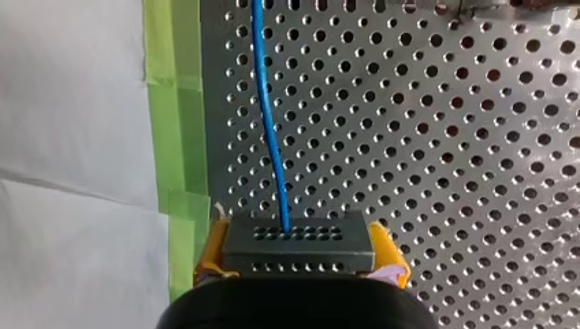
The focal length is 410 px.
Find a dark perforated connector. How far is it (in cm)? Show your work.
Location: (297, 240)
Edges: (223, 244), (371, 244)
Size in the image = 371 - 223 = 148 px
True size ≈ 4.0 cm
Distance from the camera = focal length × true size / size in the image = 410 × 4.0 / 148 = 11.1 cm
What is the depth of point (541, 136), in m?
0.285
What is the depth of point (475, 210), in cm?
31.1
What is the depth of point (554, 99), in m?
0.274
